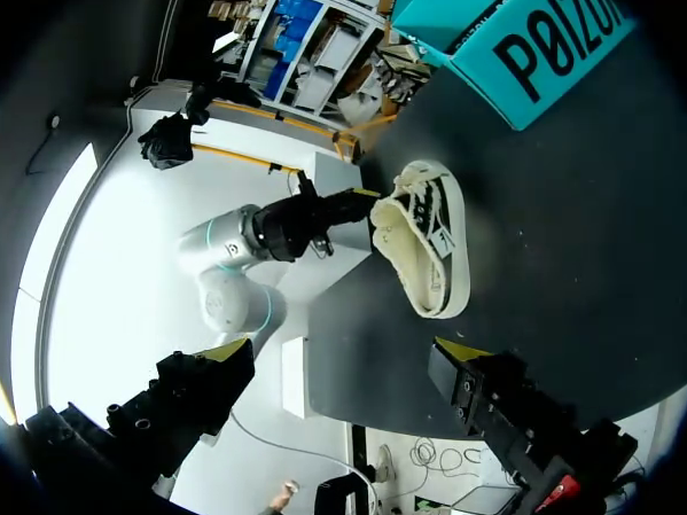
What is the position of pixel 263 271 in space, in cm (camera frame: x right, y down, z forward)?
(-59.6, 10.1, 173.0)

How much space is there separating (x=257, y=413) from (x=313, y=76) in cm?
267.3

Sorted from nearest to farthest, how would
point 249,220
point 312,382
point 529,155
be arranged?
point 529,155
point 249,220
point 312,382

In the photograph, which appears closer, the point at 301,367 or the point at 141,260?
the point at 301,367

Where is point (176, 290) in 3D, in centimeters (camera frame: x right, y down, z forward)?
(-114.0, 22.5, 135.5)

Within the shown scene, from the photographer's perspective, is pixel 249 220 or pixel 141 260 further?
pixel 141 260

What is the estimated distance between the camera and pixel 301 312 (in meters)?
1.740

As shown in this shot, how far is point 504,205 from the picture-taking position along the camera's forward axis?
260 mm

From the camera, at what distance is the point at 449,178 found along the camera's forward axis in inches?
12.75

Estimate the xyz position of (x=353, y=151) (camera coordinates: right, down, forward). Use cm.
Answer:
(10.3, -106.2, 227.8)

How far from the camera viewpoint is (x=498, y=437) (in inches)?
1.63

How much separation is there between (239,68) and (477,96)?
2826 millimetres

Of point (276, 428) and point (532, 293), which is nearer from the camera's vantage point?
point (532, 293)

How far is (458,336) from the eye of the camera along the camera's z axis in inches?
11.45

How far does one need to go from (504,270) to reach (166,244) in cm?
189.7

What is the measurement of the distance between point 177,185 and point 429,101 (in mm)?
1983

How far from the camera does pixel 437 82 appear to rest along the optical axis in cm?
39.9

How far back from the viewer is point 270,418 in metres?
1.315

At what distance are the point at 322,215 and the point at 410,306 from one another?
20.8 cm

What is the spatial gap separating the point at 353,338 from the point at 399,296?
6.88 inches

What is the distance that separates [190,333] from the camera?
1306 millimetres

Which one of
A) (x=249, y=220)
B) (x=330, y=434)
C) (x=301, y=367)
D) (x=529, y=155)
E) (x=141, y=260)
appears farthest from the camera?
(x=330, y=434)

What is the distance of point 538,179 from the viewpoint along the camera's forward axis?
0.698 feet
